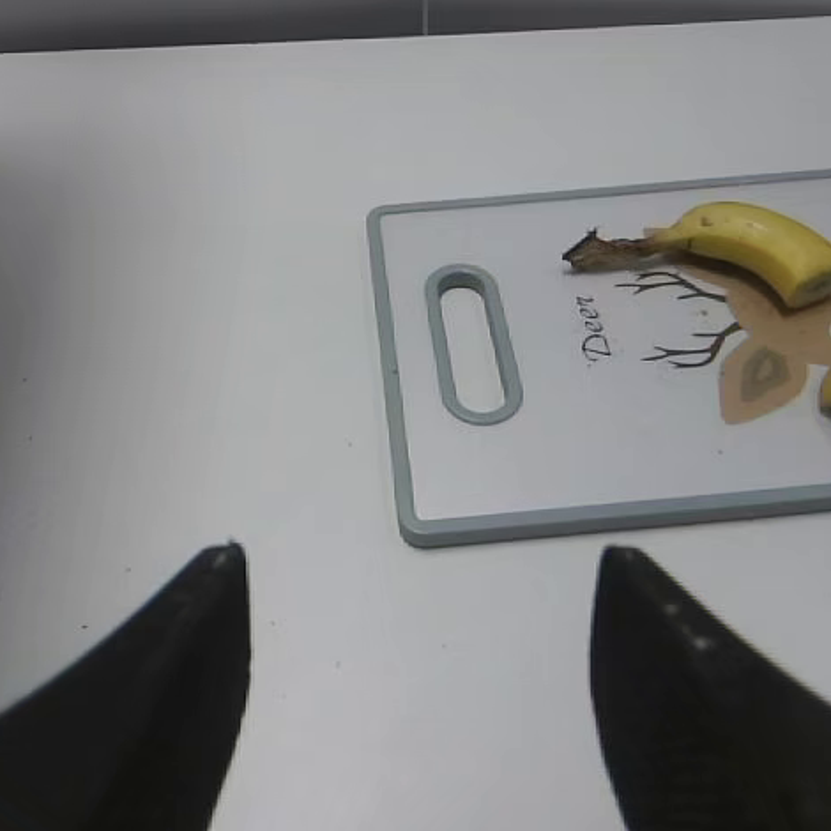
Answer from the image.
<question>how far forward must the claw go to be level with the cutting board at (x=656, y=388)
I need it in mm. Reply in plain English.</question>
<answer>The cutting board is 299 millimeters ahead.</answer>
<question>What lateral correction lines the TCP up with the cutting board? I need it in mm. Reply in plain English.</question>
<answer>About 120 millimeters to the right.</answer>
